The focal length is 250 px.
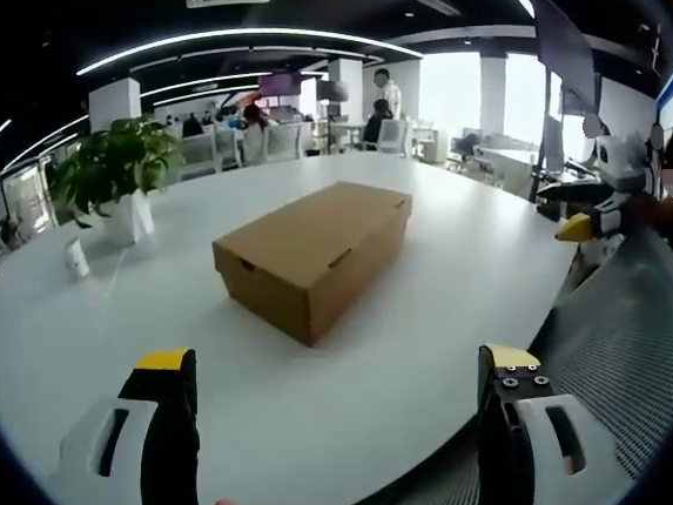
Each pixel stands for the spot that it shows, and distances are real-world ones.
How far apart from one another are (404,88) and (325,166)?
5.372m

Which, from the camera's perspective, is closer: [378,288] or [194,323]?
[194,323]

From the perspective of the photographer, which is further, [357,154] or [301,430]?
[357,154]

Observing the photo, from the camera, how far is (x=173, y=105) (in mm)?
4361

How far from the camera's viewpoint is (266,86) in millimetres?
2716

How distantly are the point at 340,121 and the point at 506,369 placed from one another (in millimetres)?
4465

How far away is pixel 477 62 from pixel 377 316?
5.569 meters

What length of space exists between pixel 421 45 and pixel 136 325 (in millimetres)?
6216

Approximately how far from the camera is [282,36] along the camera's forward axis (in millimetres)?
3430

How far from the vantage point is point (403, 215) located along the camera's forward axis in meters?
0.404

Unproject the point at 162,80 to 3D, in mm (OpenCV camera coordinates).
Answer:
(-4021, -3922, 3621)

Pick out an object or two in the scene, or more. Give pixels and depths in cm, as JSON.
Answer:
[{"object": "large round white table", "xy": [442, 323], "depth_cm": 29.2}]

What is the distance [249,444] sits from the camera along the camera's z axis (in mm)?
167

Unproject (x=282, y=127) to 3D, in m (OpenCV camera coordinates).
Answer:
(-0.544, -1.254, 2.241)

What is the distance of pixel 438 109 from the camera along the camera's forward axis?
4.333 metres

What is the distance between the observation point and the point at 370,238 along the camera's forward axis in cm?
31.1

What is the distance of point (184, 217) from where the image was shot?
59.0 cm

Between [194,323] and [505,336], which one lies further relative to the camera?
[194,323]
